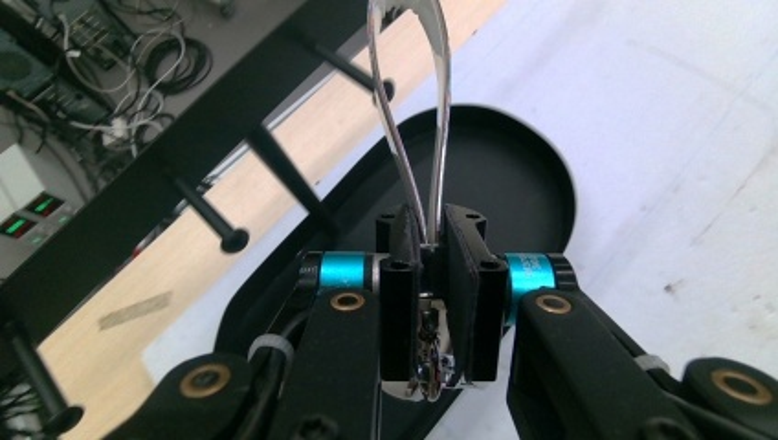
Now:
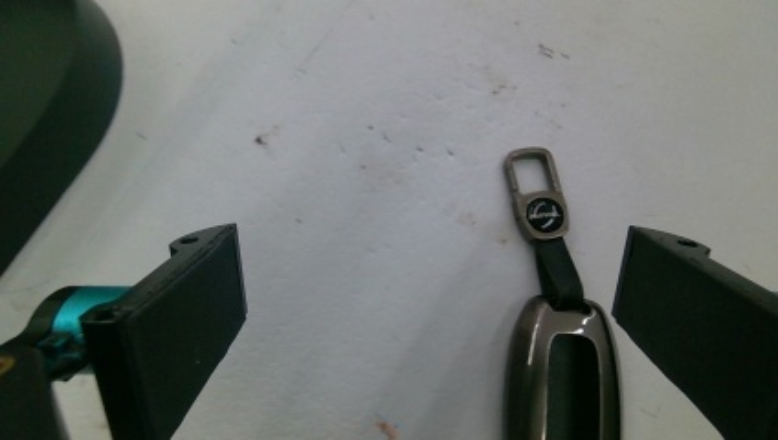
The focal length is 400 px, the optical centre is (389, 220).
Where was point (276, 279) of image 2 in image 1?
hidden
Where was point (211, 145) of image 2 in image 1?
[632, 284]
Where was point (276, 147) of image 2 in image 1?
[681, 296]
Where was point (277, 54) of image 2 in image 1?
[678, 224]
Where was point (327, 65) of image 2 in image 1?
[718, 240]
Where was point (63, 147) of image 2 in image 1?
hidden
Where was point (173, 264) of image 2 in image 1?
on the gripper
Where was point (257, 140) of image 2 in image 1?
[667, 288]
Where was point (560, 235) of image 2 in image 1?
out of view
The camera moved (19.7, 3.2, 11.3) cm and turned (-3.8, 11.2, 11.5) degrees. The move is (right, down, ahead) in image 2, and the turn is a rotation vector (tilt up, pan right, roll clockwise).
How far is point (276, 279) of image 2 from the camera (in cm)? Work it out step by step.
In image 1: hidden, so can't triangulate
Depth by eye ≈ 16.9 cm
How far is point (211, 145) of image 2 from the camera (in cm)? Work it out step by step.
In image 1: (632, 284)
Lens distortion: small
Corrected for the turn = (632, 284) rotated by (3.8, -11.2, -11.5) degrees = (539, 215)
Shift in x = 539 - 211 = 328 px
Pixels from centre = 539 - 389 = 150 px
Depth = (focal length * move right - pixels from centre * move ahead) / shift = (400 * 19.7 - 150 * 11.3) / 328 = (7880 - 1695) / 328 = 6185 / 328 = 18.9 cm
